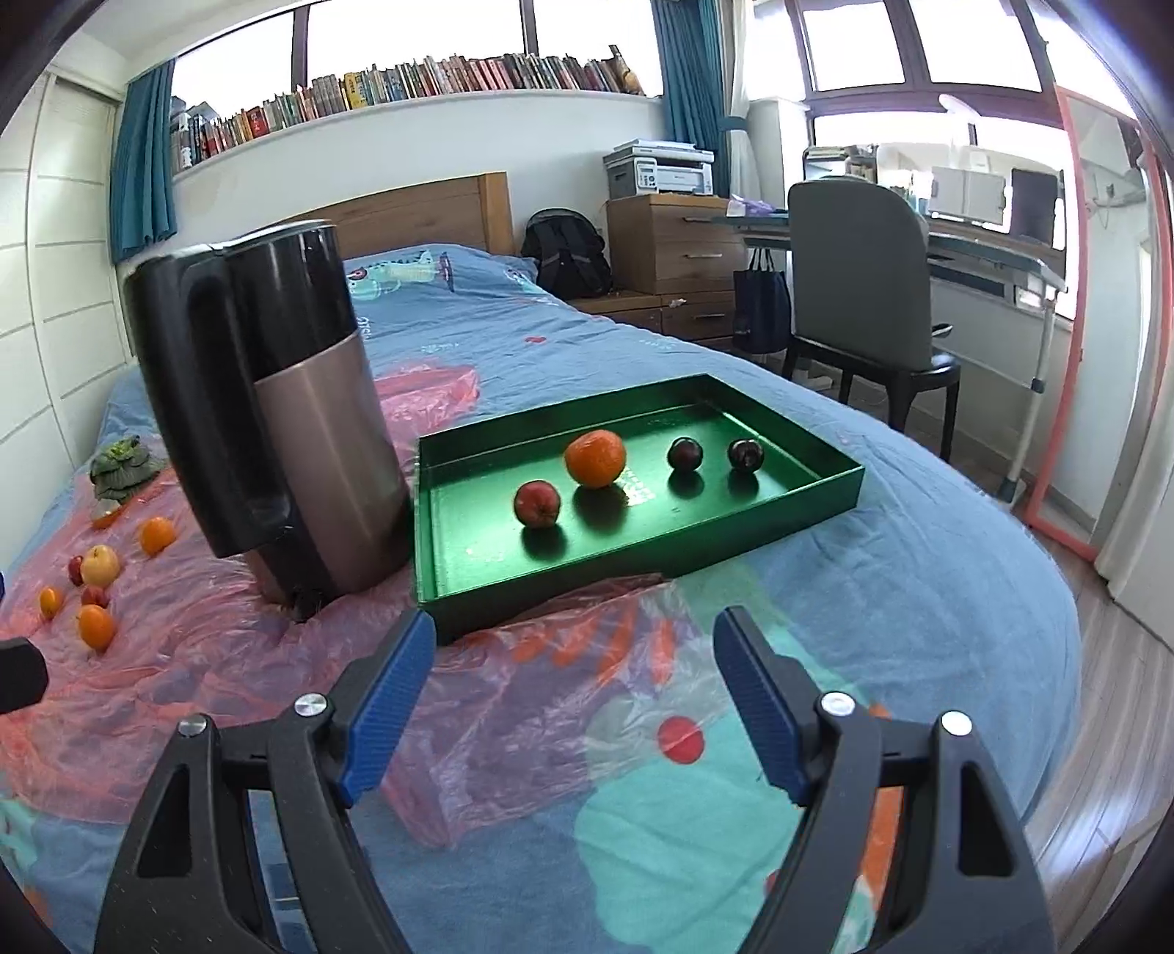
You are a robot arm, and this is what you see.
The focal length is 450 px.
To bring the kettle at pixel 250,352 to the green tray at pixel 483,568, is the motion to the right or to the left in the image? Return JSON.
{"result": "right"}
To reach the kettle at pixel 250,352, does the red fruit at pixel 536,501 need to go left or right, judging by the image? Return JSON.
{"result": "left"}
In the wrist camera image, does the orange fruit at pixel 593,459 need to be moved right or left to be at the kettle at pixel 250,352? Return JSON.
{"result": "left"}
